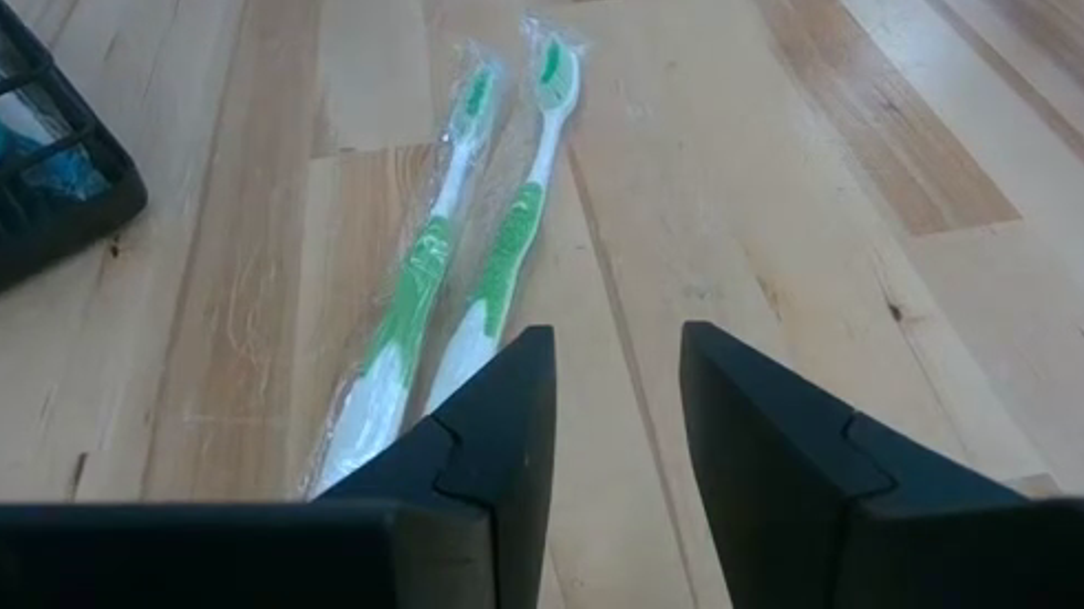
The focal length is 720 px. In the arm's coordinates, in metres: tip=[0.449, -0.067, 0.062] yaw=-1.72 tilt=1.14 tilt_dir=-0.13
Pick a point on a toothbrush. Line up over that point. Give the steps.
Toothbrush: at (473, 343)
Spot straight below the gripper: (616, 529)
Error right in the picture: about -0.034 m
Error up in the picture: about 0.042 m
Picture right, in the arm's axes = (cos(yaw), sin(yaw)) = (cos(-1.72), sin(-1.72)) = (-0.149, -0.989)
Picture up, in the arm's axes = (-sin(yaw), cos(yaw)) = (0.989, -0.149)
Move = error right * picture right + error up * picture up = -0.034 * (-0.149, -0.989) + 0.042 * (0.989, -0.149) = (0.047, 0.027) m
Goal = tip + move = (0.449, -0.067) + (0.047, 0.027) = (0.496, -0.040) m
Distance to move = sqrt(0.047^2 + 0.027^2) = 0.054 m
Lined up before the move (within 0.02 m)? 0.054 >= 0.02, so no
